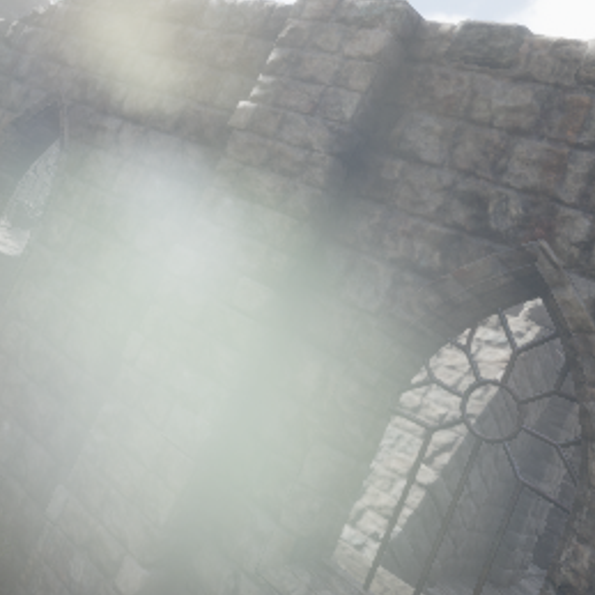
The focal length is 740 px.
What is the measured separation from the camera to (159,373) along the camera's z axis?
7.36 metres

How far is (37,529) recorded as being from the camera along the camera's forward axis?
26.7ft

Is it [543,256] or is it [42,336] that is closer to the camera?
[543,256]

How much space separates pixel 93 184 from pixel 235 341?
3318 millimetres

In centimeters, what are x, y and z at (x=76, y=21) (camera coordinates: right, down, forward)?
(-325, -407, 1004)

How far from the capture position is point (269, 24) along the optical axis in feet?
26.7

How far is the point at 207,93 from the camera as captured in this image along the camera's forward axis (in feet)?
27.5

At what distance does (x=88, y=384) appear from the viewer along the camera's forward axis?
827 cm

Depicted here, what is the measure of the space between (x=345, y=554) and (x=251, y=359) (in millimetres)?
3853

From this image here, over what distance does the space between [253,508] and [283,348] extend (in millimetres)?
1370

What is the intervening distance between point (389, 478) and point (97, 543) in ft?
18.4

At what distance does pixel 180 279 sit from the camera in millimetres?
7477

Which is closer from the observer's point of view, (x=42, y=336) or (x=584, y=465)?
(x=584, y=465)

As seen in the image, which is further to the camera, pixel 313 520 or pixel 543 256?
pixel 313 520

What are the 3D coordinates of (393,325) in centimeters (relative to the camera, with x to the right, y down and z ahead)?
(75, 16, 670)

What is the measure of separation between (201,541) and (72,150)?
5024mm

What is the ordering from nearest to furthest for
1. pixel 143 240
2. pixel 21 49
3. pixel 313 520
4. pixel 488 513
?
pixel 313 520
pixel 143 240
pixel 21 49
pixel 488 513

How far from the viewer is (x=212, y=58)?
27.8 feet

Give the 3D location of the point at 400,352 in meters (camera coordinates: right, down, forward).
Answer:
(0.81, 0.39, 6.80)

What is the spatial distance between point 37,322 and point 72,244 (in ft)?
3.38

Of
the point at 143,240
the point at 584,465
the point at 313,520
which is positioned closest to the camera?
the point at 584,465

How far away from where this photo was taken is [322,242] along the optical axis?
23.6 ft

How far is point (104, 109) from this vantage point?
924 cm
